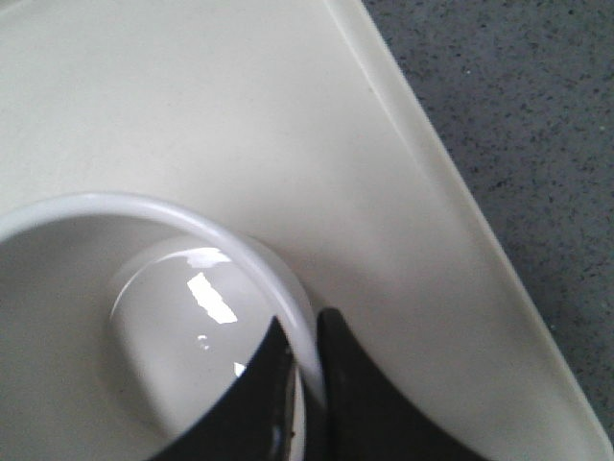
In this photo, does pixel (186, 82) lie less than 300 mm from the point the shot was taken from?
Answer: yep
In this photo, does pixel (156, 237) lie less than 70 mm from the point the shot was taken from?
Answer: nope
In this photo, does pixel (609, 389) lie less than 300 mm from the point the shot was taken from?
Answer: yep
